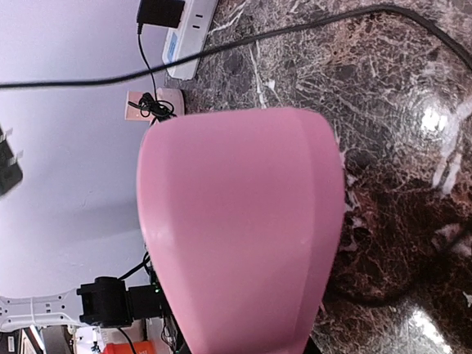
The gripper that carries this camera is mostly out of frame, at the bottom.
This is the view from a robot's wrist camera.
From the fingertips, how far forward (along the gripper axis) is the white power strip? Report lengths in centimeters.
25.4
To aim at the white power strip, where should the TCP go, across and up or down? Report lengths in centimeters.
left 7.0 / up 12.6
